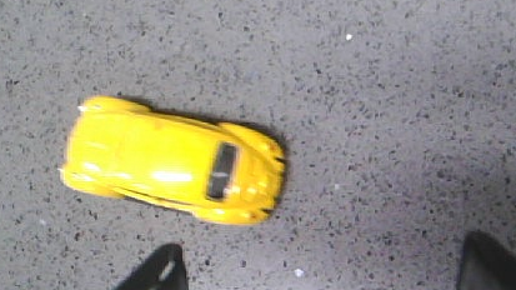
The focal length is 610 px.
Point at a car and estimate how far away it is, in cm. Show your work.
Position in the image: (218, 171)
Opposite edges: (69, 137), (281, 186)
Size in pixels = √((281 − 69)² + (186 − 137)²) = 218 px
True size ≈ 9.9 cm
Depth = focal length × true size ÷ size in pixels = 610 × 9.9 ÷ 218 = 27.7 cm
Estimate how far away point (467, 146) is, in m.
0.289
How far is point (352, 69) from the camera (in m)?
0.304
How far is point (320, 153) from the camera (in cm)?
29.9
